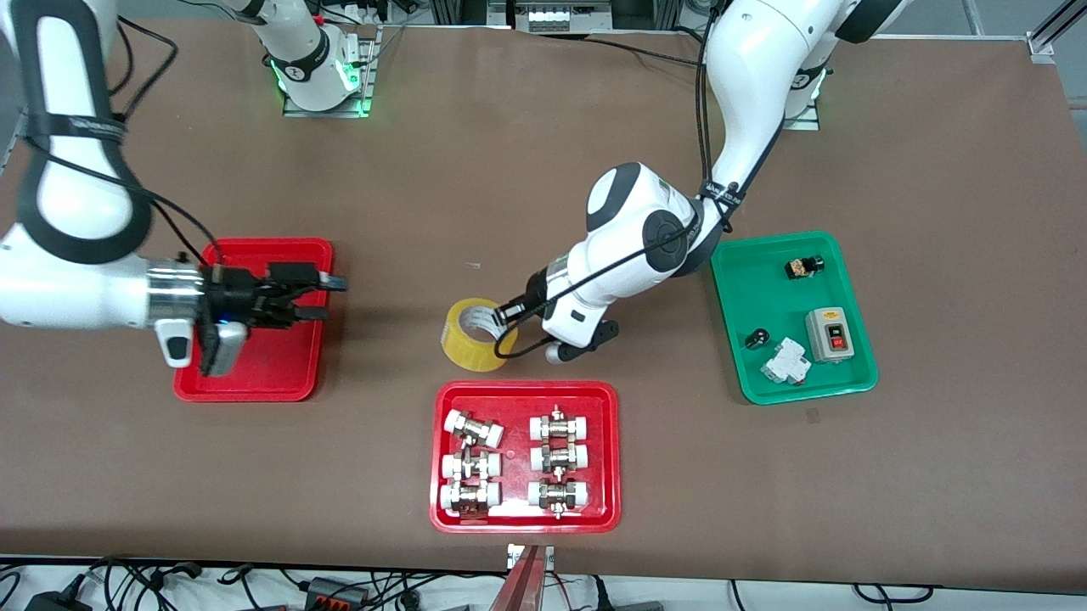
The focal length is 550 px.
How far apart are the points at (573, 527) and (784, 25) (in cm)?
80.6
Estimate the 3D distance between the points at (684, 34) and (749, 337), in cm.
76.6
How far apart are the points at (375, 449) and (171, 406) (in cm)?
40.1
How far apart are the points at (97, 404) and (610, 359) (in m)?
0.985
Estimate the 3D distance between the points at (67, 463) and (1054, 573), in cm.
177.6
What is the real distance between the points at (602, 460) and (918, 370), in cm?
64.3
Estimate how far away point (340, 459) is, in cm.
102.3
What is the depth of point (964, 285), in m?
1.137
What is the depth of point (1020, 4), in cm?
244.0
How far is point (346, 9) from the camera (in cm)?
220.7
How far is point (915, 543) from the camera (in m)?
0.978
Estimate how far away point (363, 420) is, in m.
1.046
